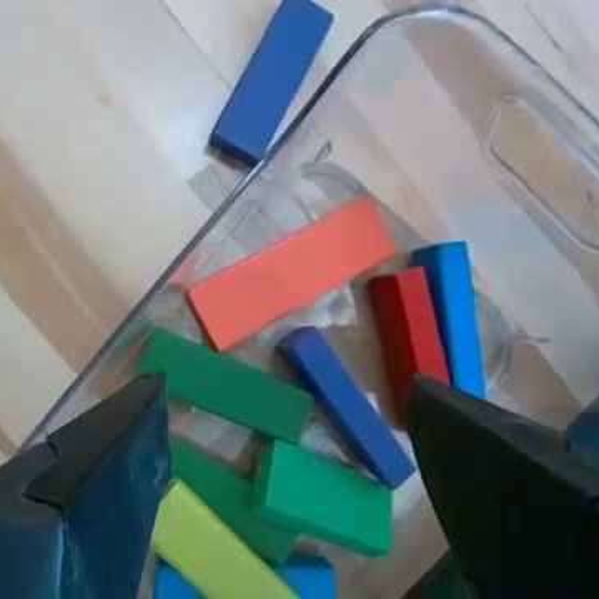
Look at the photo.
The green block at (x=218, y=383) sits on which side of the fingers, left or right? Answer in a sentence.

Measured against the claw, the green block at (x=218, y=383) lies left.

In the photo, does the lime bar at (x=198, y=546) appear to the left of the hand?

yes

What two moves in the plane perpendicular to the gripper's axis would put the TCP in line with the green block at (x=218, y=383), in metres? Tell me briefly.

Move 0.021 metres to the left and 0.053 metres down.

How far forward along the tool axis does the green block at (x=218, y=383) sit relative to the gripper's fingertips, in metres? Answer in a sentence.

The approach-axis offset between the TCP and the green block at (x=218, y=383) is 0.100 metres.

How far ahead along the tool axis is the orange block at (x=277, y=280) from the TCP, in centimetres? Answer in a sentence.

Measured along the approach axis, the fingertips are short of the orange block at (x=277, y=280) by 12.2 centimetres.

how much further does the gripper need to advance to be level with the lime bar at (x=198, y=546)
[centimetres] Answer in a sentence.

In the pointing direction, the distance still to close between the jaws and the lime bar at (x=198, y=546) is 6.6 centimetres.

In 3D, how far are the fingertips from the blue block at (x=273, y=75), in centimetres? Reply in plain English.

Straight-line range from the fingertips to the blue block at (x=273, y=75): 17.1 centimetres.

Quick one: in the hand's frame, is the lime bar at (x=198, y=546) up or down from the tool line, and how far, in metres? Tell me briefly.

Go 0.105 metres down.

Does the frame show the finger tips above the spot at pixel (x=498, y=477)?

Yes.

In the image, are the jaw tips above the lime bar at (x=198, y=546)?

Yes.

